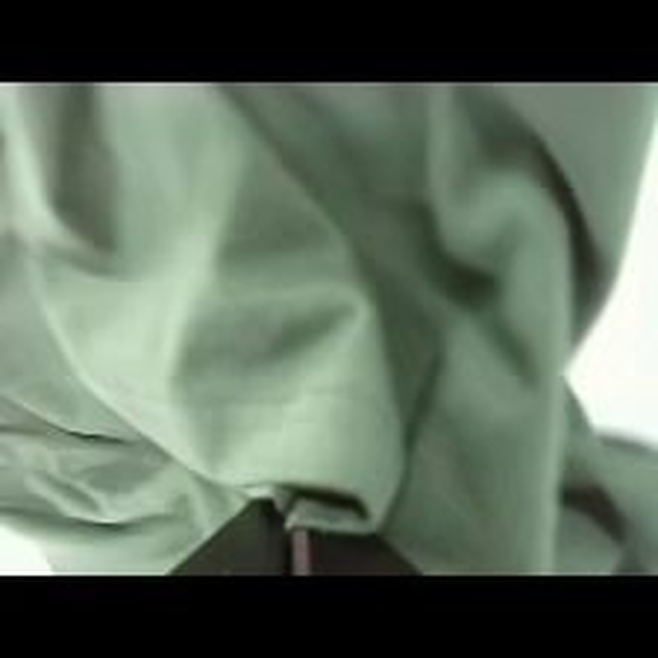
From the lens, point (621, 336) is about 16.0 centimeters away.
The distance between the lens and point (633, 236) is 15.3 centimeters.
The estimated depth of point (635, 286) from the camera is 15.5 centimeters.
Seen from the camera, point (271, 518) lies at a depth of 16.0 centimeters.
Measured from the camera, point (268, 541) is 14.6 centimeters away.
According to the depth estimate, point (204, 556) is 13.8 centimeters from the camera.
